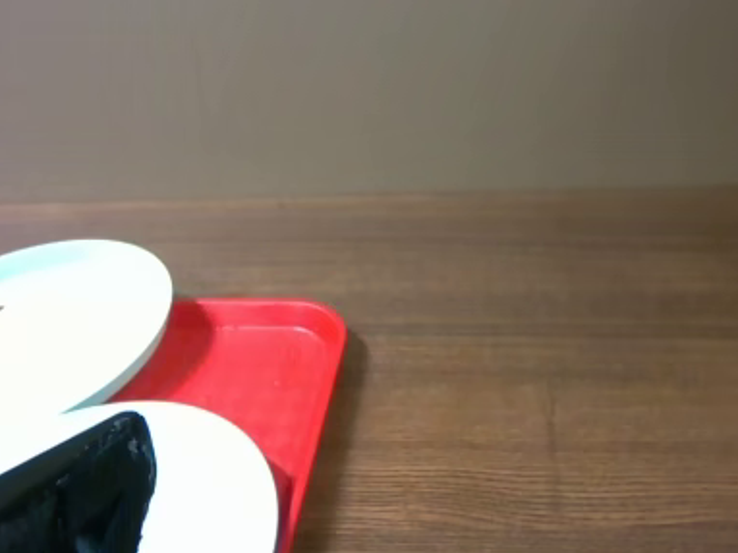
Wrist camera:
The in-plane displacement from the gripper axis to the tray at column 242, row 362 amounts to 0.135 m left and 0.178 m down.
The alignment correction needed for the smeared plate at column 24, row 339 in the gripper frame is 0.286 m left and 0.174 m down.
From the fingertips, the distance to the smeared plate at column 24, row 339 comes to 0.426 m.
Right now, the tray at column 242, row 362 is 0.334 m from the gripper tips.
